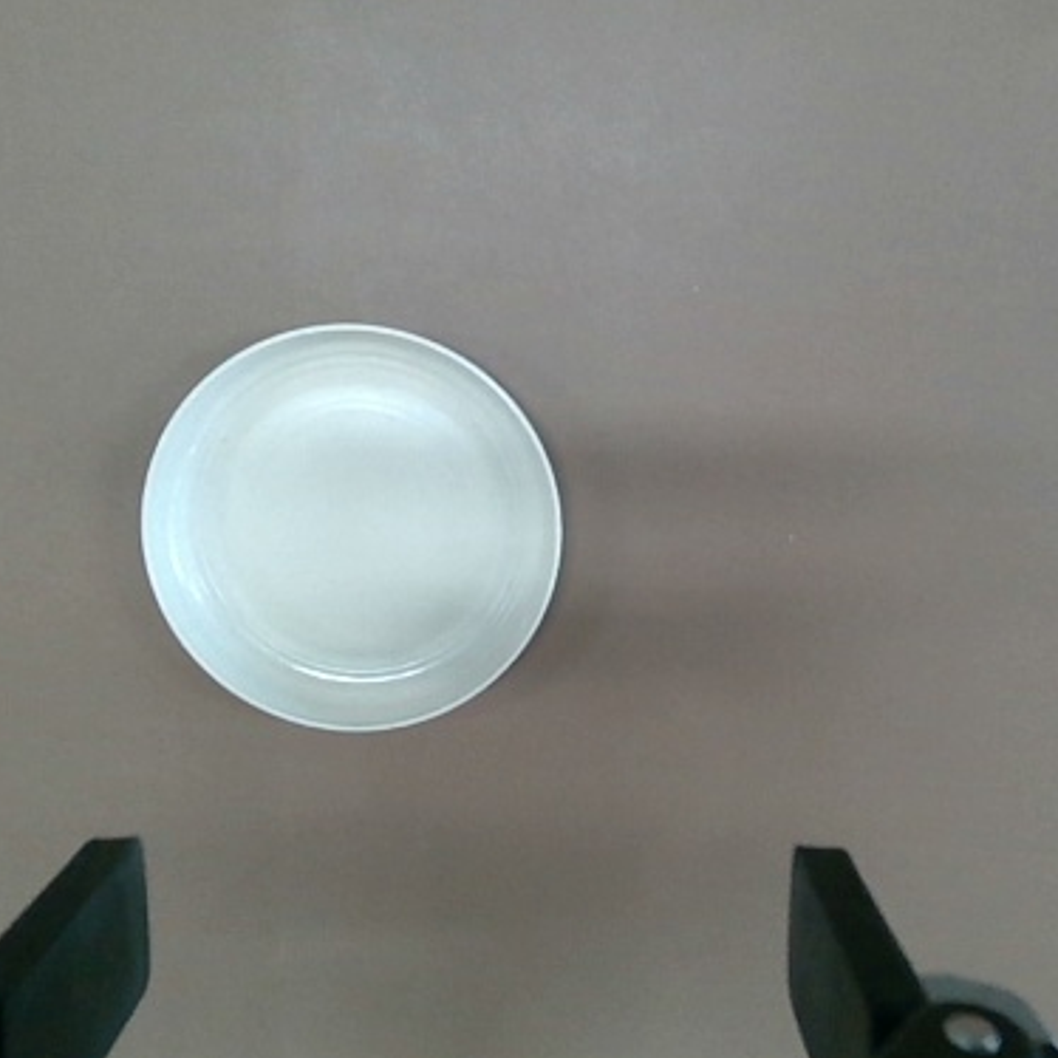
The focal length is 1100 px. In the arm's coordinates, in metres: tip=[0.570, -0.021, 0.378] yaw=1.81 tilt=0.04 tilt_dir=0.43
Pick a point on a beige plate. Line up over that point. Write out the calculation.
Beige plate: pixel (352, 524)
Where the gripper would land: (514, 476)
Error right in the picture ≈ -0.080 m
Error up in the picture ≈ -0.024 m
Picture right, in the arm's axes = (cos(yaw), sin(yaw)) = (cos(1.81), sin(1.81)) = (-0.237, 0.972)
Picture up, in the arm's axes = (-sin(yaw), cos(yaw)) = (-0.972, -0.237)
Move = error right × picture right + error up × picture up = -0.080 × (-0.237, 0.972) + (-0.024) × (-0.972, -0.237) = (0.042, -0.072) m
Goal = tip + move = (0.570, -0.021) + (0.042, -0.072) = (0.612, -0.093) m
Distance to move = √(0.042² + (-0.072)²) = 0.083 m
Already lined up (within 0.02 m)? 0.083 ≥ 0.02, so no
